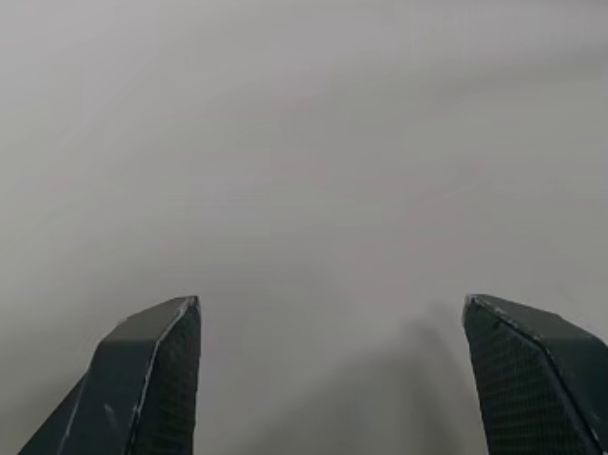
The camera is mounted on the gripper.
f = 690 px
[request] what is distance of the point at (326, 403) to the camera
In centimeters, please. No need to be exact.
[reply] 11 cm
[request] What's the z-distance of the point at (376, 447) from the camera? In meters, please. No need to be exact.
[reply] 0.11 m
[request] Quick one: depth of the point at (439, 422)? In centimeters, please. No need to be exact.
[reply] 11 cm
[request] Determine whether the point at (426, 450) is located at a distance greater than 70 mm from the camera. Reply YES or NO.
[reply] YES
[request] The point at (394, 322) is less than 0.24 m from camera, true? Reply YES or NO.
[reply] YES
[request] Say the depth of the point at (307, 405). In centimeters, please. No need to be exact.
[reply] 11 cm
